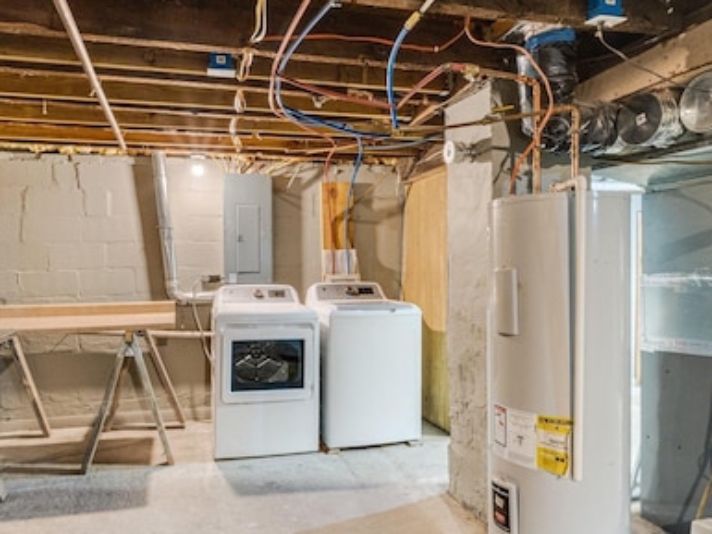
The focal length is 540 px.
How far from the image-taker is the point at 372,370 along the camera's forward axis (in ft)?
11.8

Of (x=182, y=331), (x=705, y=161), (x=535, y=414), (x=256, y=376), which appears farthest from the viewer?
(x=182, y=331)

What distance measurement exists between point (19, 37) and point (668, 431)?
11.1 ft

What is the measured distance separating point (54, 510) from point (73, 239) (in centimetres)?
213

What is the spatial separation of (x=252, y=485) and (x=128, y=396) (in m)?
1.59

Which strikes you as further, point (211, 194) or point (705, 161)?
point (211, 194)

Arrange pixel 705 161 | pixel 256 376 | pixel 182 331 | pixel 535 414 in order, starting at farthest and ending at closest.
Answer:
pixel 182 331 → pixel 256 376 → pixel 705 161 → pixel 535 414

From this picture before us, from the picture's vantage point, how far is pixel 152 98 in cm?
294

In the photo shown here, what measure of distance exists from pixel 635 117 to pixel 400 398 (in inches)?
88.4

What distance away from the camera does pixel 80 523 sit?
7.91 ft

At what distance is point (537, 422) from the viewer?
6.17 feet

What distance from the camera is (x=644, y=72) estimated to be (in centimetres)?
234

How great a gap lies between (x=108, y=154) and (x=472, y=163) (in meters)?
2.85

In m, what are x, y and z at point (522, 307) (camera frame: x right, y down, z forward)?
(0.58, 0.15, 1.95)

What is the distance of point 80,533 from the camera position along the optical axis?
2.32 meters

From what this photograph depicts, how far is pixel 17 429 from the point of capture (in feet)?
12.3

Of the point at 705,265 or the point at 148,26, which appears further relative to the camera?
the point at 705,265

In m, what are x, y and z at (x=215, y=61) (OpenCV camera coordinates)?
(-0.65, -0.93, 2.47)

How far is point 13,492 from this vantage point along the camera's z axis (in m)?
2.72

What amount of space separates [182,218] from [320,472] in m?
2.22

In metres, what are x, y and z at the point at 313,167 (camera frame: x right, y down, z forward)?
(-0.36, -0.81, 4.46)

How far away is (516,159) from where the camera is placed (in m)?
2.48

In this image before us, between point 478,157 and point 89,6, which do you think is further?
point 478,157
